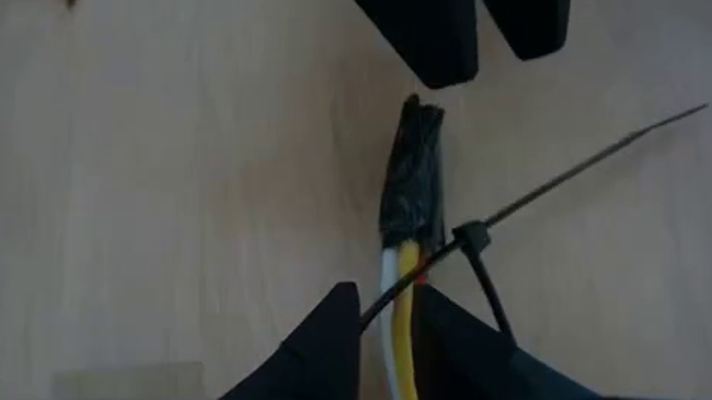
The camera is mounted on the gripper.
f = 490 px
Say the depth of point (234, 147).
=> about 15 centimeters
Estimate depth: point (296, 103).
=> about 16 centimeters
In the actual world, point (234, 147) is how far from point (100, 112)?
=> about 5 centimeters
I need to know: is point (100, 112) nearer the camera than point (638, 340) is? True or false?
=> false
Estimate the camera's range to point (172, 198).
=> about 15 centimeters
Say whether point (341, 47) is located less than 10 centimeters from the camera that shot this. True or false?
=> false
